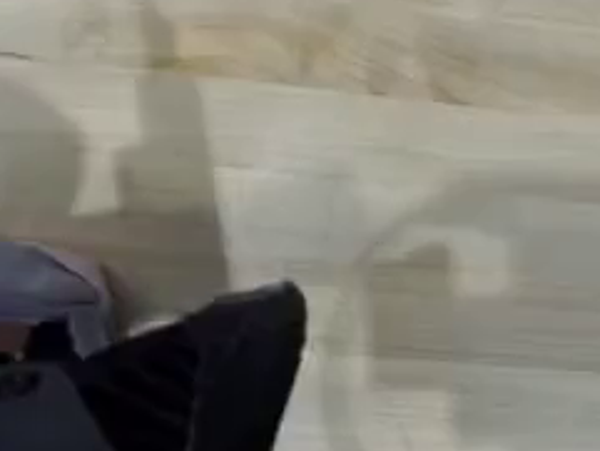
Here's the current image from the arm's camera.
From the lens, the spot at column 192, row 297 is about 19.3 in away.
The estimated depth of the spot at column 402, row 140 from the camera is 19.0 in.
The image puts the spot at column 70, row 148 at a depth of 19.7 in.
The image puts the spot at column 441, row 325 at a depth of 18.8 in.
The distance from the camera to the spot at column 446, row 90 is 19.0 in.
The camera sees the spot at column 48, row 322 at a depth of 17.4 in.
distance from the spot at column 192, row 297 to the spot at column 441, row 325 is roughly 5.1 in
